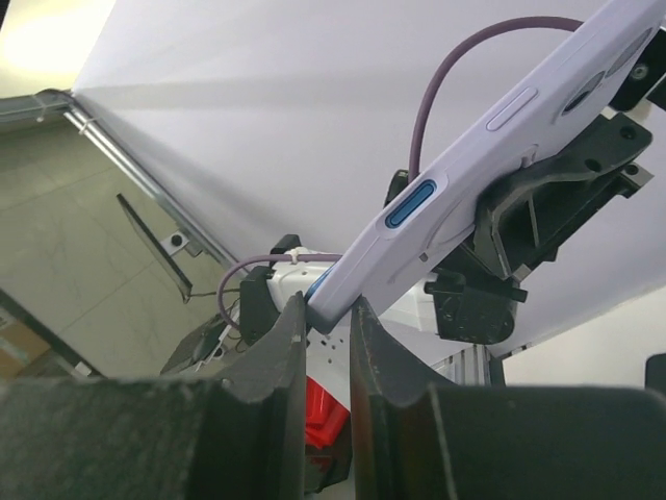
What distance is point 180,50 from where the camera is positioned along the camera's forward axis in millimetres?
701

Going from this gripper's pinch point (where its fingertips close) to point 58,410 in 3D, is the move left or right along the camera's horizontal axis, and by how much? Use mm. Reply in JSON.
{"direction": "left", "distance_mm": 21}

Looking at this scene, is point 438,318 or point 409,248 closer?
point 409,248

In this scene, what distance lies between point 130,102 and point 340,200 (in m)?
0.451

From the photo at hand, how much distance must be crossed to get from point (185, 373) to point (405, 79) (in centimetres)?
68.6

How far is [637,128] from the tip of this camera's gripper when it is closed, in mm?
183

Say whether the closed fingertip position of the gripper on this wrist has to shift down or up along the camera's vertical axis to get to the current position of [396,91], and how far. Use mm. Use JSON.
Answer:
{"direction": "up", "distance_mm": 276}

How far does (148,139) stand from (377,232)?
2.652 feet

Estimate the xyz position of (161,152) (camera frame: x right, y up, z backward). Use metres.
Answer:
(-0.347, 0.206, -0.812)

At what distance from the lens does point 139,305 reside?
2.665m

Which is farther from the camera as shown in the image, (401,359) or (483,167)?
(483,167)

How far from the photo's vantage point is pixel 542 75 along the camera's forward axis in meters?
0.131

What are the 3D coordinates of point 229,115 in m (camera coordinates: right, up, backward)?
(-0.190, 0.254, -0.734)

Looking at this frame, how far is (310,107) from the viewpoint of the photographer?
0.687m

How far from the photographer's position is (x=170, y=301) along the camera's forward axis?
282.9 cm

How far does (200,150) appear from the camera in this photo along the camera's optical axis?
2.576 ft

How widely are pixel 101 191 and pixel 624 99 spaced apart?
3.328 meters

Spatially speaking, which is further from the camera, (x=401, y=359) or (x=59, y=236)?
(x=59, y=236)

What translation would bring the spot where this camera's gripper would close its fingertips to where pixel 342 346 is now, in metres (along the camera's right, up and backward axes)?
(0.012, -0.093, -0.346)

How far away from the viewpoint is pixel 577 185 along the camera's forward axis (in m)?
0.204

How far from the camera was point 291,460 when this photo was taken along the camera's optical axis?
0.234 ft

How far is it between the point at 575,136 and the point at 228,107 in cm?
65.4

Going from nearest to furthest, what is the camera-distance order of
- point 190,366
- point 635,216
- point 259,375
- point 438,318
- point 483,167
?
point 259,375, point 483,167, point 438,318, point 635,216, point 190,366

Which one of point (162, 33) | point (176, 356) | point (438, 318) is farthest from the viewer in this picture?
point (176, 356)

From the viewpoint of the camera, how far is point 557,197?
0.208m

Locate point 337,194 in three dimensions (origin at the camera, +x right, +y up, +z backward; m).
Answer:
(0.007, 0.112, -0.749)
